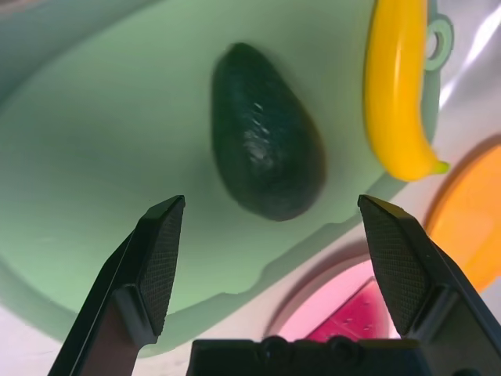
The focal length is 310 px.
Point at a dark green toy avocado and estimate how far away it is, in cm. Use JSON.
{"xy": [268, 153], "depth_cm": 15.2}
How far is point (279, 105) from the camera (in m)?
0.155
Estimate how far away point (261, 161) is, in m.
0.152
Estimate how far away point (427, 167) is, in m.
0.226
